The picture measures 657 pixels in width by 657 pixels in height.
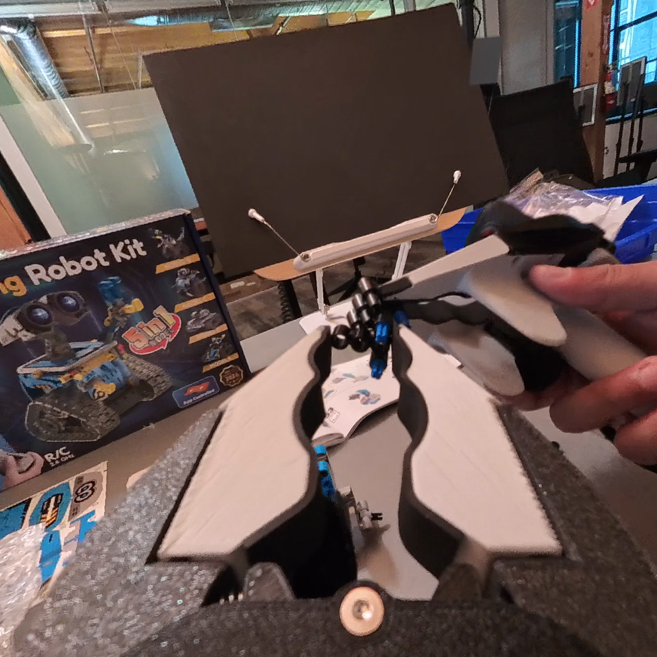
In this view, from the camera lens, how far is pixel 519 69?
4.876 metres

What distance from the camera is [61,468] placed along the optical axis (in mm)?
451

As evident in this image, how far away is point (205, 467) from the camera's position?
0.078 meters

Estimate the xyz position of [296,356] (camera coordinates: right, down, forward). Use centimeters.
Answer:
(-0.9, 0.9, 11.5)

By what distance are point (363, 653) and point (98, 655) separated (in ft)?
0.116

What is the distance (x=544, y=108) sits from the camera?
1467 millimetres

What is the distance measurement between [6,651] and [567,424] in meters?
0.337

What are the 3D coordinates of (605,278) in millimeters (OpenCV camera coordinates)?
(124, -21, 158)

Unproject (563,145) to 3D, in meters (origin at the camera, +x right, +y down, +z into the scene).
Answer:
(0.937, -0.703, 1.475)

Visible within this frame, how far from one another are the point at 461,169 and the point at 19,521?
0.675 m

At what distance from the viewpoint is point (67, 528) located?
0.349m

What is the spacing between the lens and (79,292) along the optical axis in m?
0.421

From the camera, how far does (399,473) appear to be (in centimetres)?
29.2

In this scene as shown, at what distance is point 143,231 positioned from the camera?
0.431 meters

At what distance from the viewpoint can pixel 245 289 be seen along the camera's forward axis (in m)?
4.293
